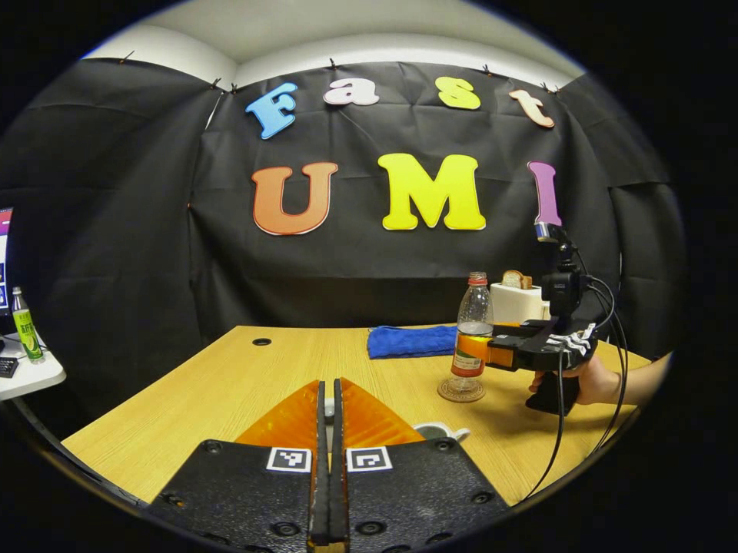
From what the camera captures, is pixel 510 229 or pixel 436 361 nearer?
pixel 436 361

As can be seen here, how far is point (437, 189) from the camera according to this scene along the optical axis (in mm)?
677

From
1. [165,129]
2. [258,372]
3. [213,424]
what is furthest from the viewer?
[165,129]

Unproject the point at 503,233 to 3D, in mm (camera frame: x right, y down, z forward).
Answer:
(430, -154, 678)

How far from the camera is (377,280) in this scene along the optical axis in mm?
683

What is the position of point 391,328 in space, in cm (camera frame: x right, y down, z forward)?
(6.2, 15.3, 62.1)

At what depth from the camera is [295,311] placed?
2.283 ft

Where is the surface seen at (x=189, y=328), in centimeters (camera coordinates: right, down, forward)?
(-58.7, 19.9, 62.8)

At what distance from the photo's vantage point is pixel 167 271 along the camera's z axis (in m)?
0.567

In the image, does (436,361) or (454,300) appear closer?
(436,361)

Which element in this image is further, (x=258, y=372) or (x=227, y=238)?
(x=227, y=238)

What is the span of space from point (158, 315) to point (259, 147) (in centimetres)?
75.3

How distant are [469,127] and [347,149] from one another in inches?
18.20

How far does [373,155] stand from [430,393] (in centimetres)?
73.9

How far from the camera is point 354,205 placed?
69.3cm

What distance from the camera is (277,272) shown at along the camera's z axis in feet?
2.238

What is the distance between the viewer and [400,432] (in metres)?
0.089

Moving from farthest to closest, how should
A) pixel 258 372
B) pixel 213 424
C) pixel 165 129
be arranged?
pixel 165 129 > pixel 258 372 > pixel 213 424

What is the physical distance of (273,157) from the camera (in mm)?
713

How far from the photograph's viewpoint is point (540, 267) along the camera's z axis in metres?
0.684

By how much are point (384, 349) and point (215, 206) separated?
73.6cm

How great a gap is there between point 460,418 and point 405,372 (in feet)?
0.544

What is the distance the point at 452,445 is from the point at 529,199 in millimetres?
879
